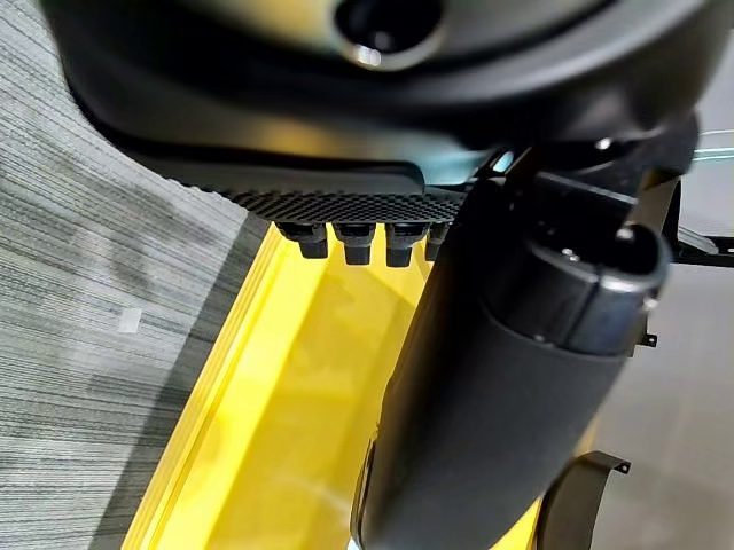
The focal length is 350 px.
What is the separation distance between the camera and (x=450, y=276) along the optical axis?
63 millimetres

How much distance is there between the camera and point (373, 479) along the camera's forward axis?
0.092 metres

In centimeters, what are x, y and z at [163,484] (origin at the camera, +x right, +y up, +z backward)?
(-29.6, -26.5, -46.2)

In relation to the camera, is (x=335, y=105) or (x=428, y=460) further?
(x=428, y=460)

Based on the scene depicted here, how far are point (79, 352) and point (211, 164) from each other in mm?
625

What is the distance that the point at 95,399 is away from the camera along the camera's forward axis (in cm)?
53.7

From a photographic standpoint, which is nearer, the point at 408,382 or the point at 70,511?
the point at 408,382

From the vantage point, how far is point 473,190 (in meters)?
0.064

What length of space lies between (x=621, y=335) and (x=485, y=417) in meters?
0.027

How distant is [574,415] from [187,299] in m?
0.669

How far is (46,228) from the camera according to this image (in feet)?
1.499

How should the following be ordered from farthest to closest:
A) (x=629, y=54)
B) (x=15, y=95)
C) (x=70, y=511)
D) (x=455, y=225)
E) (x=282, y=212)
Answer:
(x=70, y=511) > (x=15, y=95) > (x=282, y=212) > (x=455, y=225) > (x=629, y=54)

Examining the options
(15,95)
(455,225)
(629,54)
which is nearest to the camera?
(629,54)

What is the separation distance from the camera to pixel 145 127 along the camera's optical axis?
5.7 cm

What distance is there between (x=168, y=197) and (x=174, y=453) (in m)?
0.388

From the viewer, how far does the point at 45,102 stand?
43.0cm

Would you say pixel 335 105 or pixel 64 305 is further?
pixel 64 305

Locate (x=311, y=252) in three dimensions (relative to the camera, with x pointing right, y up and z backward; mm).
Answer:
(-40, 19, -191)

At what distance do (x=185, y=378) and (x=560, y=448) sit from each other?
70.7 centimetres

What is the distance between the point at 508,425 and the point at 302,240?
0.126m

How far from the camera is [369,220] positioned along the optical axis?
104mm

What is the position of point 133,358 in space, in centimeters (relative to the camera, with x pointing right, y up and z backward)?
(-40.9, -11.6, -56.5)

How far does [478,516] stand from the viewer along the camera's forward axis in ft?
0.269
